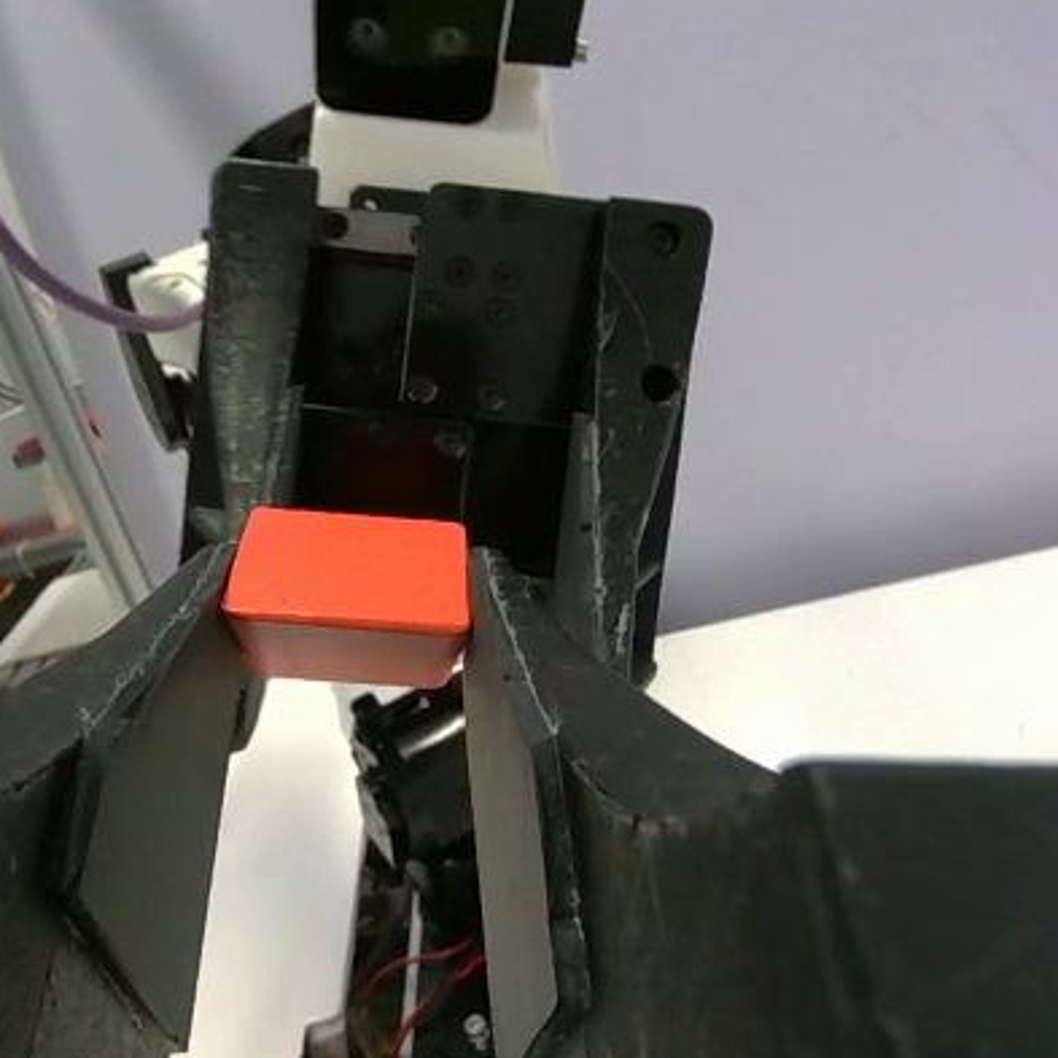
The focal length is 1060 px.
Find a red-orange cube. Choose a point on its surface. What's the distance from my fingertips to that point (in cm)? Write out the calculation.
Where the fingertips would meet: pixel (350, 575), depth ≈ 14.9 cm
Red-orange cube: pixel (335, 596), depth ≈ 12.6 cm
Forward = object depth − fingertip depth = 12.6 − 14.9 = -2.3 cm
Right of the fingertips ≈ -0.1 cm
Down from the fingertips ≈ 0.0 cm
Straight-line distance = √(forward² + right² + down²) = √((-2.3)² + (-0.1)² + 0.0²) = 2.3 cm
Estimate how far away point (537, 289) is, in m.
0.23
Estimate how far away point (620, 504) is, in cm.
19.0
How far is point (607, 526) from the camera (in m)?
0.19
